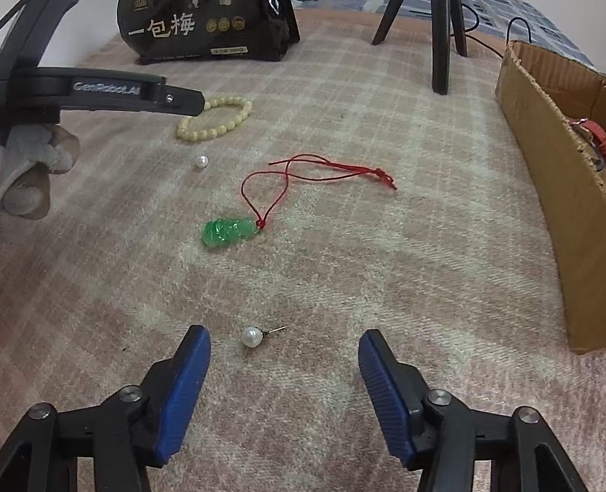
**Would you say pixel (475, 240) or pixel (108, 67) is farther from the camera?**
Pixel (108, 67).

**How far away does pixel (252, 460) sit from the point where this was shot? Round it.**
11 cm.

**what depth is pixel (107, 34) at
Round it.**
46 cm.

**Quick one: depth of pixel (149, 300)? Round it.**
15 cm.

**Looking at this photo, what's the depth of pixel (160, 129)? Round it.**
24 cm.

